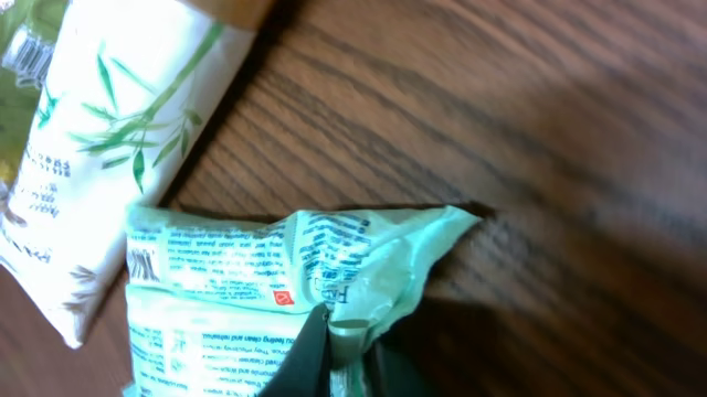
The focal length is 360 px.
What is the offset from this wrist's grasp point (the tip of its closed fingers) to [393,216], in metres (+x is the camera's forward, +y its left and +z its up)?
(0.000, -0.012, 0.030)

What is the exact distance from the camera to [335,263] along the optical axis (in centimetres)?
9.5

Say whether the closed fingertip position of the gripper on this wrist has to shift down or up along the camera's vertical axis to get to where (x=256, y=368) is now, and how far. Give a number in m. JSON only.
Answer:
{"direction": "down", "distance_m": 0.018}

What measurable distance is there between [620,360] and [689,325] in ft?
0.052

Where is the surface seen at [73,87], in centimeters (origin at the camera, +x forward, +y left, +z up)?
(10.7, 8.4, 3.3)

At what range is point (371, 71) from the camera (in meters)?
0.112

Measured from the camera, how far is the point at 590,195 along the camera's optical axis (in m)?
0.086

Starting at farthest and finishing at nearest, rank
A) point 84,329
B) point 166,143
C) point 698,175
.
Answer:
point 84,329 > point 166,143 > point 698,175

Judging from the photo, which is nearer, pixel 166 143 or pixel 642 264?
pixel 642 264

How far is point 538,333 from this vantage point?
0.091 metres

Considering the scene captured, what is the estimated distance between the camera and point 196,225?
0.120 meters

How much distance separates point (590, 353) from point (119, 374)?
0.198m

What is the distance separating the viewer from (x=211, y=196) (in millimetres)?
144

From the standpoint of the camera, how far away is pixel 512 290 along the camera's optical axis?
0.309 feet

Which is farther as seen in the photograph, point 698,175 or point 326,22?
point 326,22

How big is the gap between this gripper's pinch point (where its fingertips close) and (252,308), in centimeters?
3.4

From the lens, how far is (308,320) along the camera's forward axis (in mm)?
84

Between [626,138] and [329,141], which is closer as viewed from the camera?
[626,138]

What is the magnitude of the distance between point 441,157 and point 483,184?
1.4cm

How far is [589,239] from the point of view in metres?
0.086

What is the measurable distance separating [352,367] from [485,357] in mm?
39

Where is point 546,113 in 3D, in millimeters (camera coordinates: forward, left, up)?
(90, -50, 21)

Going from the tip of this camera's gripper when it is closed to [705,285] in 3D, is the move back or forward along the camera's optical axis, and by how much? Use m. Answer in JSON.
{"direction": "back", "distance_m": 0.018}

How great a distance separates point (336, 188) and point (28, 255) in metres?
0.132

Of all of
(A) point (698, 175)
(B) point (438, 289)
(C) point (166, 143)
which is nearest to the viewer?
(A) point (698, 175)

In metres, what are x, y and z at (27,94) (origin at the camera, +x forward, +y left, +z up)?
(0.152, 0.138, 0.044)

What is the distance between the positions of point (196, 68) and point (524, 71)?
3.69 inches
